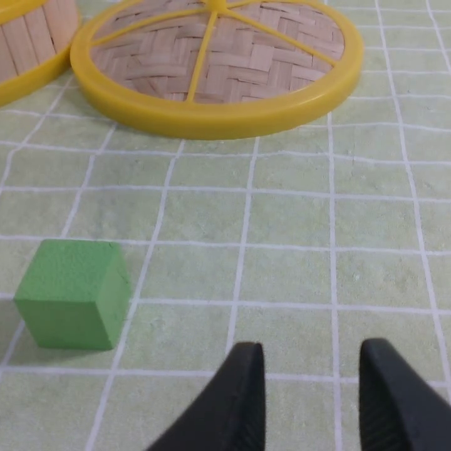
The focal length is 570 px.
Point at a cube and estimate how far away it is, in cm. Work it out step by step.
Location: (71, 295)
Edges: (16, 292), (131, 297)
Span in the image = sqrt((131 - 16)**2 + (297 - 292)**2) = 115 px
Actual span ~ 5.1 cm
Depth = focal length * actual span / span in the image = 570 * 5.1 / 115 = 25.3 cm
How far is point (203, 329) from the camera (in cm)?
26.2
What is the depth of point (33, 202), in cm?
32.3
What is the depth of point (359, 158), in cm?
35.7
